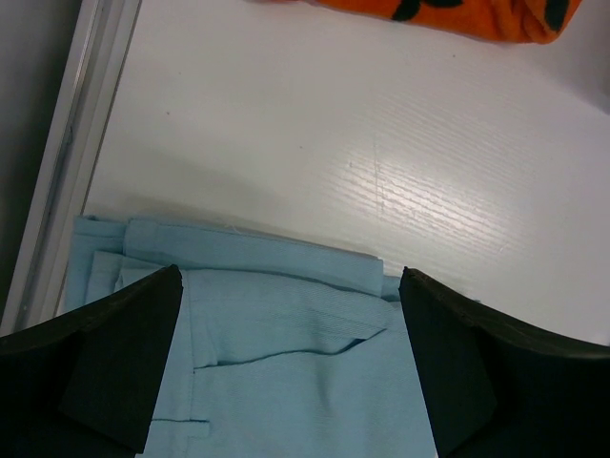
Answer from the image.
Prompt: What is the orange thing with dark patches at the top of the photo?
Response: It looks like a piece of orange fabric with a dark pattern, only partly in view.

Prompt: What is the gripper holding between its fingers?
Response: Nothing; its fingers are open.

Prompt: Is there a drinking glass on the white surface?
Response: No, there is no drinking glass in view.

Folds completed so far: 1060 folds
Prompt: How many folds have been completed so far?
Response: So far, 1060 folds have been completed.

Prompt: Straight-line distance, the desk at column 381, row 143 to the light blue garment at column 285, row 364? I need it in meters.
Response: Around 0.175m

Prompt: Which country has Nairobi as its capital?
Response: Nairobi is the capital of Kenya.

Prompt: Estimate the distance that separates pixel column 446, row 316 and pixel column 262, row 274. I need it in meters.
Response: Around 0.176m

